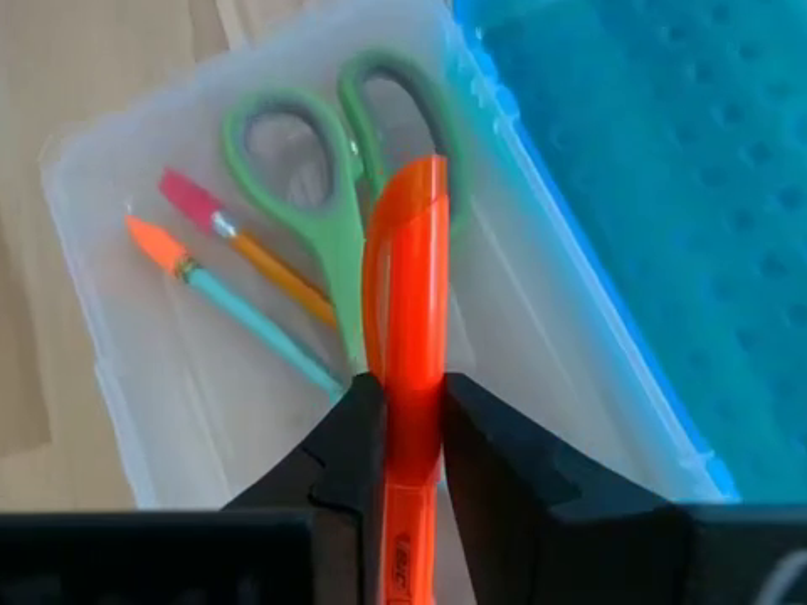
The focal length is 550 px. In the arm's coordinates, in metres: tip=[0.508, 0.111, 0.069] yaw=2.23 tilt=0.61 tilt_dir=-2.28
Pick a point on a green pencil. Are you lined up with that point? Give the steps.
Green pencil: at (239, 311)
Spot straight below the gripper: (416, 398)
Offset right in the picture ≈ -0.061 m
Offset up in the picture ≈ 0.034 m
Picture right, in the arm's axes = (cos(yaw), sin(yaw)) = (cos(2.23), sin(2.23)) = (-0.612, 0.790)
Picture up, in the arm's axes = (-sin(yaw), cos(yaw)) = (-0.790, -0.612)
Move = offset right × picture right + offset up × picture up = -0.061 × (-0.612, 0.790) + 0.034 × (-0.790, -0.612) = (0.010, -0.069) m
Goal = tip + move = (0.508, 0.111) + (0.010, -0.069) = (0.518, 0.042) m
Length of the move = √(0.010² + (-0.069)²) = 0.070 m
Lined up (within 0.02 m)? 0.070 ≥ 0.02, so no
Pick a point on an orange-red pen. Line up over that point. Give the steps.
Orange-red pen: at (411, 254)
Spot straight below the gripper: (416, 398)
Offset right in the picture ≈ 0.001 m
Offset up in the picture ≈ 0.023 m
Picture right, in the arm's axes = (cos(yaw), sin(yaw)) = (cos(2.23), sin(2.23)) = (-0.612, 0.790)
Picture up, in the arm's axes = (-sin(yaw), cos(yaw)) = (-0.790, -0.612)
Move = offset right × picture right + offset up × picture up = 0.001 × (-0.612, 0.790) + 0.023 × (-0.790, -0.612) = (-0.019, -0.013) m
Goal = tip + move = (0.508, 0.111) + (-0.019, -0.013) = (0.489, 0.098) m
Length of the move = √((-0.019)² + (-0.013)²) = 0.023 m
Already lined up (within 0.02 m)? 0.023 ≥ 0.02, so no
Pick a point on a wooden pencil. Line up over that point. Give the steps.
Wooden pencil: at (281, 278)
Spot straight below the gripper: (416, 398)
Offset right in the picture ≈ -0.047 m
Offset up in the picture ≈ 0.044 m
Picture right, in the arm's axes = (cos(yaw), sin(yaw)) = (cos(2.23), sin(2.23)) = (-0.612, 0.790)
Picture up, in the arm's axes = (-sin(yaw), cos(yaw)) = (-0.790, -0.612)
Move = offset right × picture right + offset up × picture up = -0.047 × (-0.612, 0.790) + 0.044 × (-0.790, -0.612) = (-0.006, -0.064) m
Goal = tip + move = (0.508, 0.111) + (-0.006, -0.064) = (0.502, 0.047) m
Length of the move = √((-0.006)² + (-0.064)²) = 0.064 m
Already lined up (within 0.02 m)? 0.064 ≥ 0.02, so no
